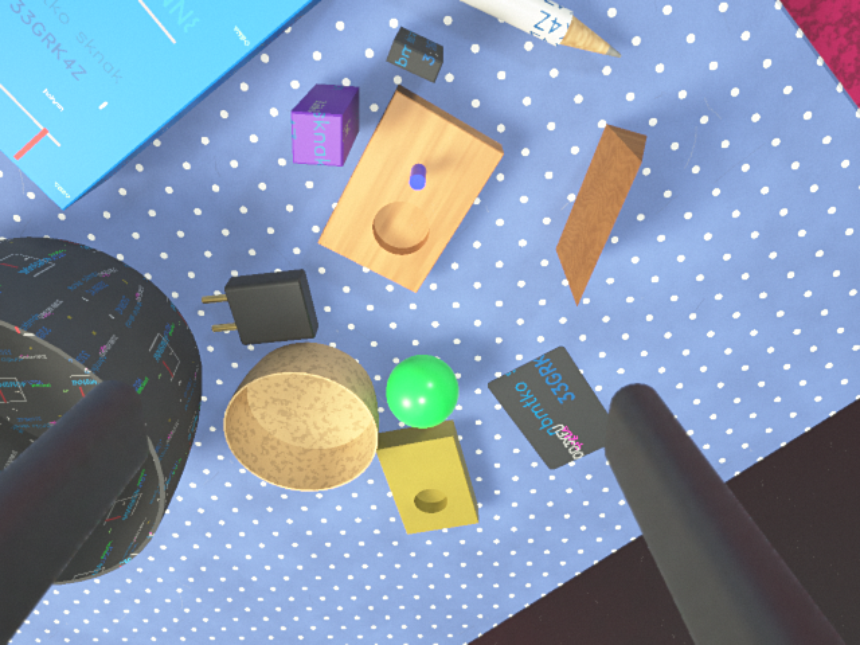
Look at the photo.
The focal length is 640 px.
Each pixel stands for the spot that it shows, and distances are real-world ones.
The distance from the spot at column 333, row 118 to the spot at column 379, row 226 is 9 centimeters.
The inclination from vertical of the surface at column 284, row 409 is 90 degrees.
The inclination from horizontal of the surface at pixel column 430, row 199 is 0 degrees.
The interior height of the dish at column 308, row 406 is 3 centimeters.
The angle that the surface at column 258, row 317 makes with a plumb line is 90 degrees.
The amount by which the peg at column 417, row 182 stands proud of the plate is 2 centimeters.
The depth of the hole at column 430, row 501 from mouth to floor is 1 centimeter.
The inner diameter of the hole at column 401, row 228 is 3 centimeters.
